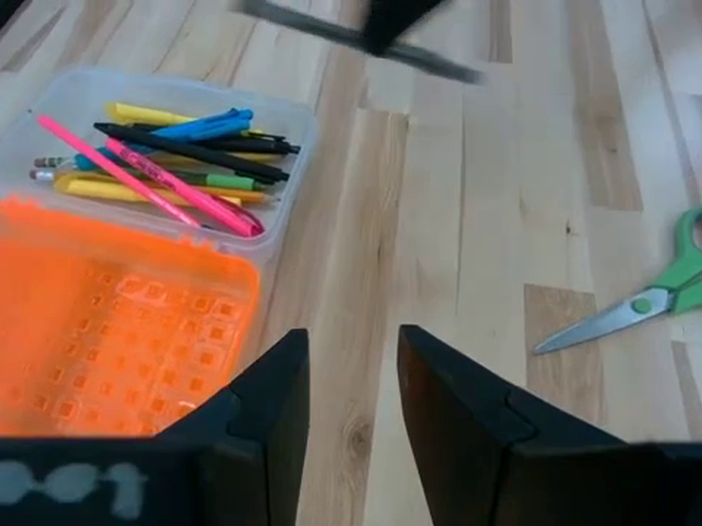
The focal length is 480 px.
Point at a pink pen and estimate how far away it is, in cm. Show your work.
Position in the image: (204, 202)
Endpoints: (107, 140), (255, 234)
Size in pixels = √((255 - 107)² + (234 - 140)²) = 175 px
Physical size ≈ 12.8 cm
Depth = focal length · physical size / size in pixels = 480 · 12.8 / 175 = 35.1 cm
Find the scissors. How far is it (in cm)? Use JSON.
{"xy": [688, 287], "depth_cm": 30.4}
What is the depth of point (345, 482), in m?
0.256
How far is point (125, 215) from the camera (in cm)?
33.9
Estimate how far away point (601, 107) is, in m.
0.399
